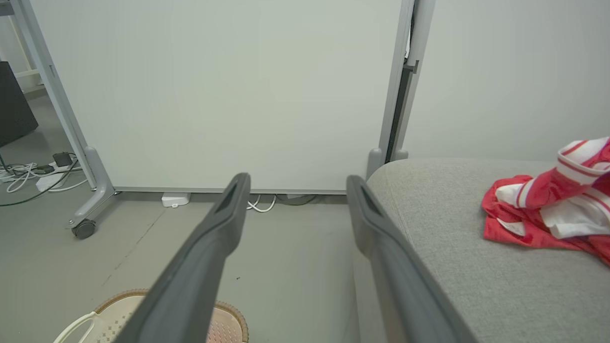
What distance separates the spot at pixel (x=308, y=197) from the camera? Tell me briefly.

Around 926 millimeters.

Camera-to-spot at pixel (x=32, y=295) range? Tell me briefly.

About 582 millimeters.

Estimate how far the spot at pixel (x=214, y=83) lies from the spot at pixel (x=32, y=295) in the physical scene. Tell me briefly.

approx 741 millimeters

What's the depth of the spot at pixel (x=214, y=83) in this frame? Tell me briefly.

668 millimeters.

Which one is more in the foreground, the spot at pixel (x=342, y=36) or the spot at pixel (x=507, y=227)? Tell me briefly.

Looks like the spot at pixel (x=507, y=227).

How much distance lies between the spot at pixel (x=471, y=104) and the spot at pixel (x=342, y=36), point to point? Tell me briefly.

The distance is about 405 millimeters.

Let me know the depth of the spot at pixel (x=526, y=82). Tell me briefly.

Estimated at 632 millimeters.

